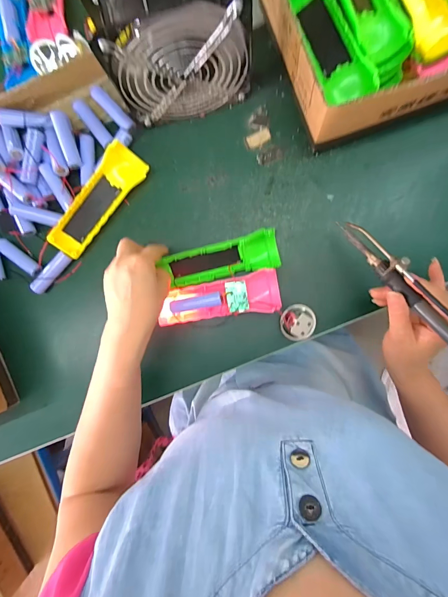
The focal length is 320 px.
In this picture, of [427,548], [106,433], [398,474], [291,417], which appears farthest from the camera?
[106,433]

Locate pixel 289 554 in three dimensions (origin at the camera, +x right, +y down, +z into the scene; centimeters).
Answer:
(3.9, 15.4, 19.1)

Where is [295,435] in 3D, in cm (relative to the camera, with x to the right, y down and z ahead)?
(5.7, 11.1, 25.5)

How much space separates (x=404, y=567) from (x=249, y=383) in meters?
0.247

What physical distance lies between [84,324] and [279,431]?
331 mm

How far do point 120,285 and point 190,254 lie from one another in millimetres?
93

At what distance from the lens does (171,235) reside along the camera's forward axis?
42.0 cm

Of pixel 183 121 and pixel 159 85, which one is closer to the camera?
pixel 159 85

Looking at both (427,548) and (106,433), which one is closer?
(427,548)

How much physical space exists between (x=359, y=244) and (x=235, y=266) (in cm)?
14.6

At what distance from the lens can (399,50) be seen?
32.5 cm

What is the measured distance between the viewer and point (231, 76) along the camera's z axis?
1.161 feet

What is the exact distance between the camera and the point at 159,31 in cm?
30.3

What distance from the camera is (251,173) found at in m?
0.409

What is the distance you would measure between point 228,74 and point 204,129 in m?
0.076

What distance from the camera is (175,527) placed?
215mm

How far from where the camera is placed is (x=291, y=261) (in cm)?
41.0

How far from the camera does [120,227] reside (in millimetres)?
428

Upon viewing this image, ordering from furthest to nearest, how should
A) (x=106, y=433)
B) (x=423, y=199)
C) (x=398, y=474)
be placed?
1. (x=423, y=199)
2. (x=106, y=433)
3. (x=398, y=474)

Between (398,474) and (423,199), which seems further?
(423,199)

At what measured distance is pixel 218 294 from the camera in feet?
1.256

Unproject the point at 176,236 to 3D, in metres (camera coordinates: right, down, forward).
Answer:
(-0.062, -0.083, 0.419)

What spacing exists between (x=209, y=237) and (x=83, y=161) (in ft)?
0.631
